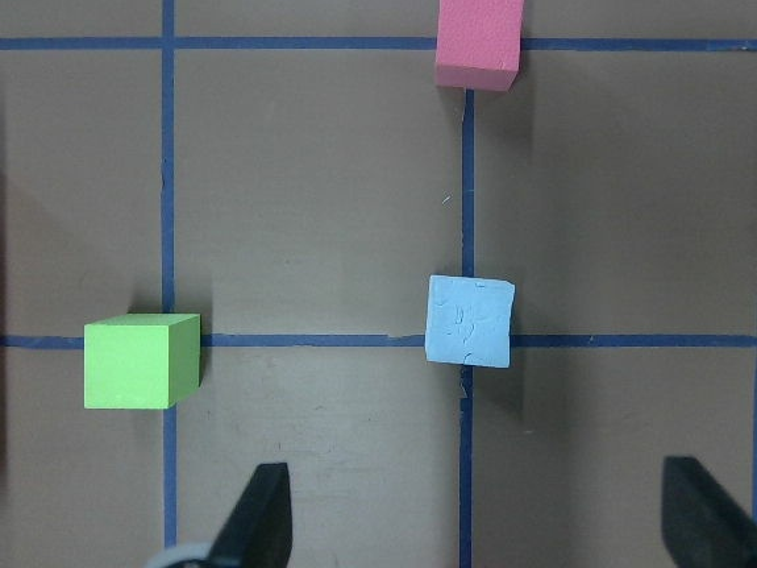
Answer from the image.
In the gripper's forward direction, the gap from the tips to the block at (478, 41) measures 290 millimetres.
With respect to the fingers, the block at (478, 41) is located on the right.
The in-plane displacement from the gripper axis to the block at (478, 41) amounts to 23 millimetres to the right and 175 millimetres up.
